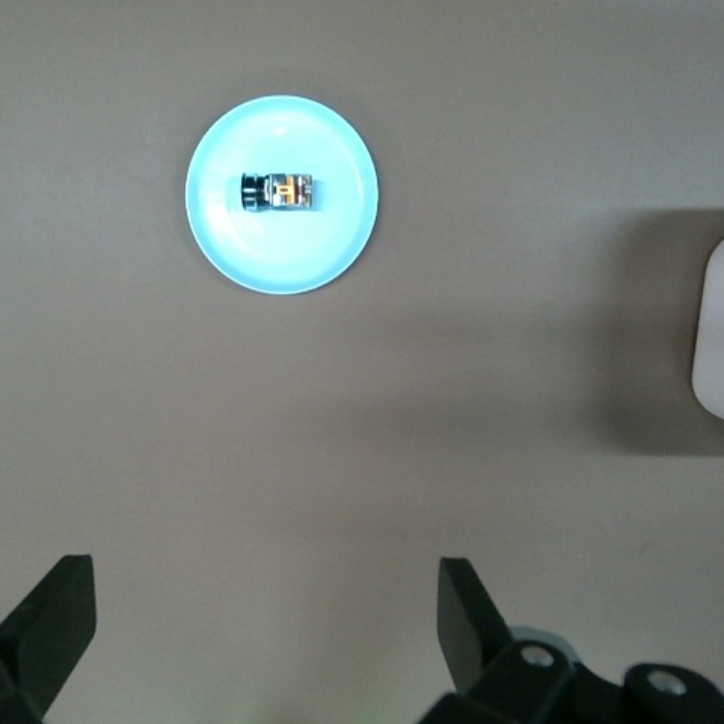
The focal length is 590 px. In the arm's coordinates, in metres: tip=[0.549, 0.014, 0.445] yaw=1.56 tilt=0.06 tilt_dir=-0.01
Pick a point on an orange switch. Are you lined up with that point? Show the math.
Orange switch: pixel (279, 190)
Where the gripper would land: (294, 363)
Offset right in the image ≈ -0.010 m
Offset up in the image ≈ 0.169 m
Image right, in the arm's axes = (cos(yaw), sin(yaw)) = (cos(1.56), sin(1.56)) = (0.011, 1.000)
Image up, in the arm's axes = (-sin(yaw), cos(yaw)) = (-1.000, 0.011)
Move = offset right · image right + offset up · image up = -0.010 · (0.011, 1.000) + 0.169 · (-1.000, 0.011) = (-0.169, -0.008) m
Target = tip + move = (0.549, 0.014) + (-0.169, -0.008) = (0.380, 0.006) m
Distance to move = √((-0.169)² + (-0.008)²) = 0.169 m
Lined up (within 0.02 m)? 0.169 ≥ 0.02, so no
